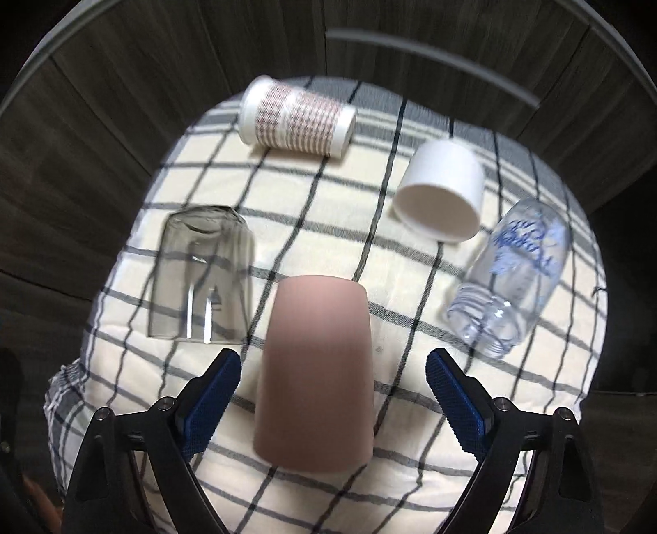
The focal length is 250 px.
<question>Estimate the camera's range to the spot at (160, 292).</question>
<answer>14.0cm</answer>
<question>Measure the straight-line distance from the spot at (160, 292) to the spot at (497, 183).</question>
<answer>32.1cm</answer>
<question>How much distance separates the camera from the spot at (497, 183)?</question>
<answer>21.4cm</answer>
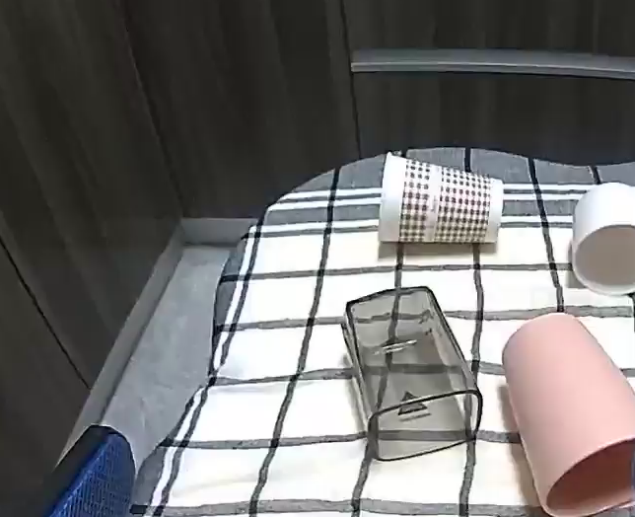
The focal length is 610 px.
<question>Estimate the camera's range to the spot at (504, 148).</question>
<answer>97.8cm</answer>
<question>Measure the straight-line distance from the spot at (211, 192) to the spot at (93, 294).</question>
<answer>34.6cm</answer>
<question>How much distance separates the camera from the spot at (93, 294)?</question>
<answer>93.9cm</answer>
